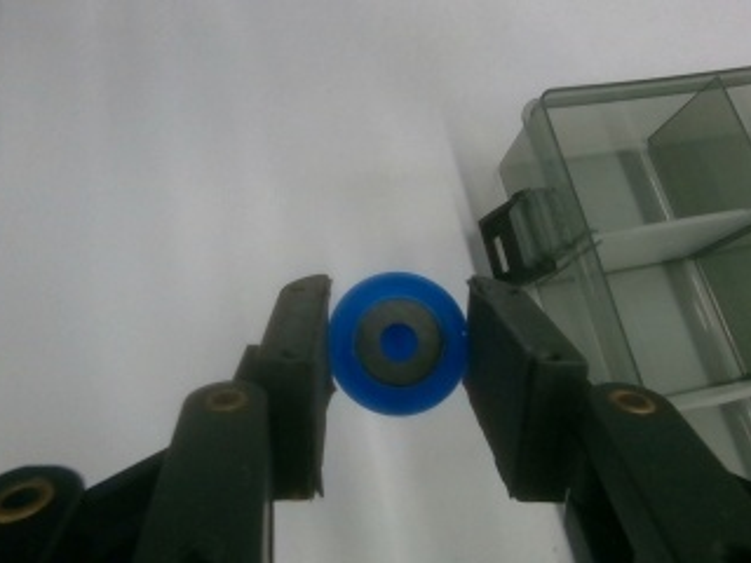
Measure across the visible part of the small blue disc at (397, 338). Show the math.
Physical size ≈ 2.4 cm
Opposite edges: (397, 273), (397, 414)
Size in pixels = 414 - 273 = 141 px
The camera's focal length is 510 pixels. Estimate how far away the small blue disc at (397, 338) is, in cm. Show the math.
Distance = focal length × physical size / size in pixels = 510 × 2.4 / 141 = 8.7 cm
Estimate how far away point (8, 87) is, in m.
0.182
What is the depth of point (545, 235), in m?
0.151
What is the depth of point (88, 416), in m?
0.152
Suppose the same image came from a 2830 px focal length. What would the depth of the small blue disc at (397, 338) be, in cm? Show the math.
Distance = focal length × physical size / size in pixels = 2830 × 2.4 / 141 = 48.2 cm
